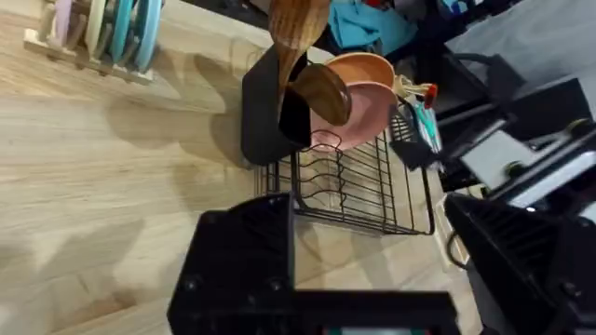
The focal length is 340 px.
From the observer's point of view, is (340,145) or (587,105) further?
(587,105)

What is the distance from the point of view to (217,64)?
520 mm

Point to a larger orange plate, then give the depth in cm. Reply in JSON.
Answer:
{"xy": [361, 68], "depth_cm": 58.2}

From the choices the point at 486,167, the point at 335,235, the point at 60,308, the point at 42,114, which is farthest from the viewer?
the point at 335,235

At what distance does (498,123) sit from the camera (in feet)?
1.37

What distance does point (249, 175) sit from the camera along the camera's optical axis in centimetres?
50.7

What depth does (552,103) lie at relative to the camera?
79.65 inches

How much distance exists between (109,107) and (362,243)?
0.49 meters

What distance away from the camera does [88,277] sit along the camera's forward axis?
13.04 inches

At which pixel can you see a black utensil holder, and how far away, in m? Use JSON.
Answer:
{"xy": [265, 102], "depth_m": 0.425}

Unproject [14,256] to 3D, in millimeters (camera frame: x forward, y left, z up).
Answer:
(298, 247, -75)

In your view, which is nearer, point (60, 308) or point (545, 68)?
point (60, 308)

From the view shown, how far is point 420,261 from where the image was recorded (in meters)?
0.80

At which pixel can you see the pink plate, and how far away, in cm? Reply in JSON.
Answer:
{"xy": [370, 113], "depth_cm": 59.6}

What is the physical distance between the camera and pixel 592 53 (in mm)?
1787

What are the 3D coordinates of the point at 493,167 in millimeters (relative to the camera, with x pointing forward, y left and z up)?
(386, -226, 3)

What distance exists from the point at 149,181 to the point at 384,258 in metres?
0.49

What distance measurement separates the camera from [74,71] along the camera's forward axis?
373mm

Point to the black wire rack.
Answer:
(362, 190)

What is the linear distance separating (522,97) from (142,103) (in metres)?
2.38

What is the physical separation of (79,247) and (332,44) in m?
2.00
